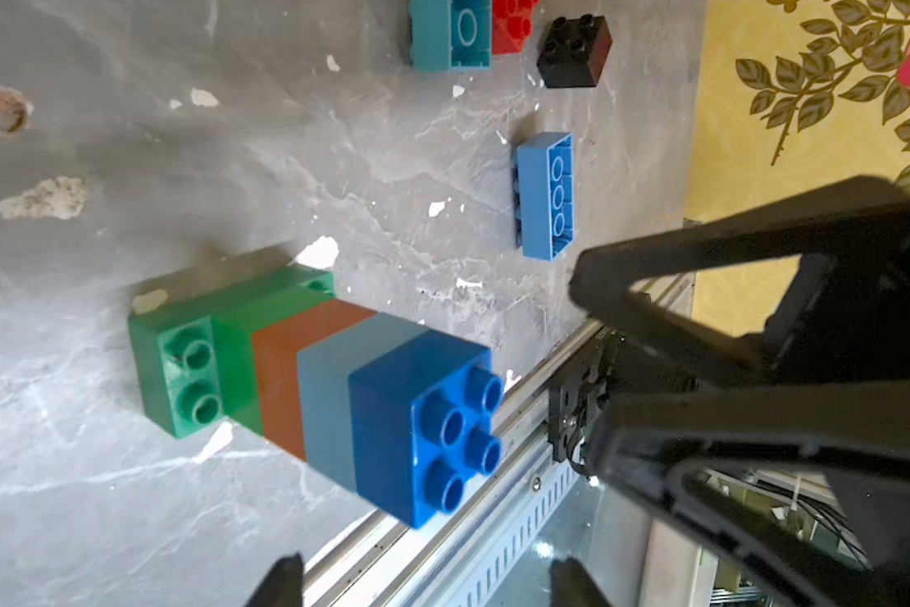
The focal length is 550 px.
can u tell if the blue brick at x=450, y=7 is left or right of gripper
Right.
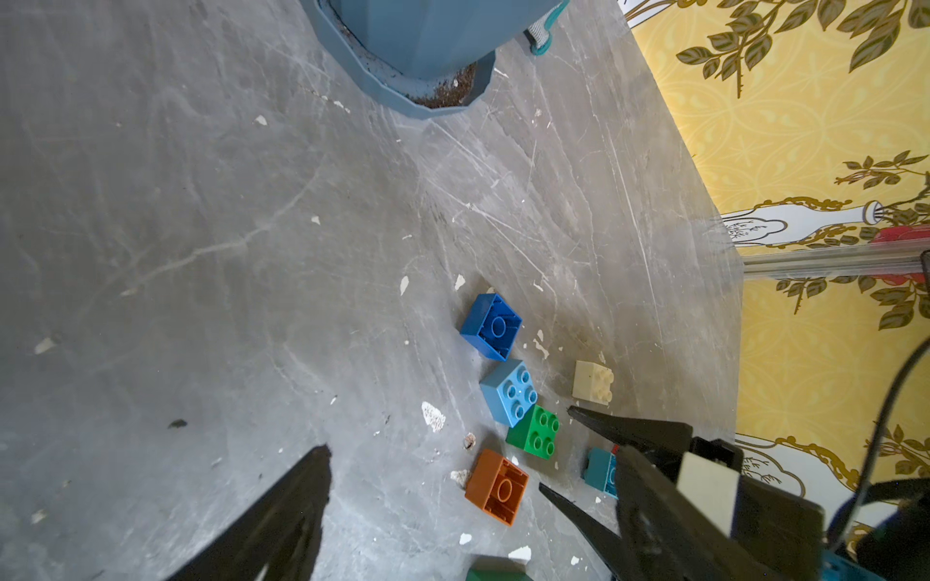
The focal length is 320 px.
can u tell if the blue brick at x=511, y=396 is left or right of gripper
Right.
